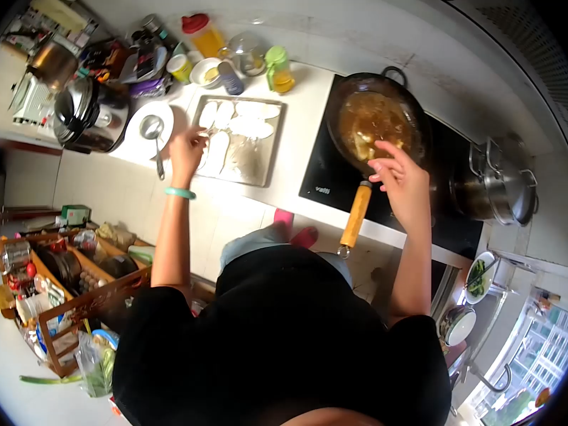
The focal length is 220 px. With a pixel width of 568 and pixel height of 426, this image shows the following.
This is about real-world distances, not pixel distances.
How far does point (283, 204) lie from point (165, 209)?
35.2 centimetres

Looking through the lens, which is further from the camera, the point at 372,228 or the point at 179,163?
the point at 372,228

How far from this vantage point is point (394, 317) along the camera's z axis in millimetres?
346

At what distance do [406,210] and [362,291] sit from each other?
1.437 m

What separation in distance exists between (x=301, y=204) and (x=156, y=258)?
42.1cm

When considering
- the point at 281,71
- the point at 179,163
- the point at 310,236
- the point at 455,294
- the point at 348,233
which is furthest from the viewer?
the point at 310,236

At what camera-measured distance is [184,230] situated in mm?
389

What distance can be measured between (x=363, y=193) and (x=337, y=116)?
0.783ft

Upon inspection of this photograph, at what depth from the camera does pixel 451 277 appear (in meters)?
0.693

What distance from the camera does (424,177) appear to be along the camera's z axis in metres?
0.261

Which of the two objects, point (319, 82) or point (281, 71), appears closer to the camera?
point (281, 71)

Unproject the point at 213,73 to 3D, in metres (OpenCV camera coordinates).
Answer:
(-0.236, -0.482, 0.609)

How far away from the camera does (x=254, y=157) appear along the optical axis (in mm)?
649

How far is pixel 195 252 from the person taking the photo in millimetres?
1491

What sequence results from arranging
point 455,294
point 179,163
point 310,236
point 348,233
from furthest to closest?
point 310,236 → point 455,294 → point 348,233 → point 179,163

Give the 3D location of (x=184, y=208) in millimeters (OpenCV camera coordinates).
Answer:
(-189, -8, 385)

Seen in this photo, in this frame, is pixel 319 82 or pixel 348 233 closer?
pixel 348 233

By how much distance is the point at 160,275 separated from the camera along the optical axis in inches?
13.57

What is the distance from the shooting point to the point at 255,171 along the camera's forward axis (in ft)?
2.125

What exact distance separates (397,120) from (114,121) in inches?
40.13

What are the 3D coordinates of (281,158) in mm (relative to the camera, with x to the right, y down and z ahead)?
(-7, -164, 644)

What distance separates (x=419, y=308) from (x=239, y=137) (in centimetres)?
66.0

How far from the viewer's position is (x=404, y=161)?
272 millimetres
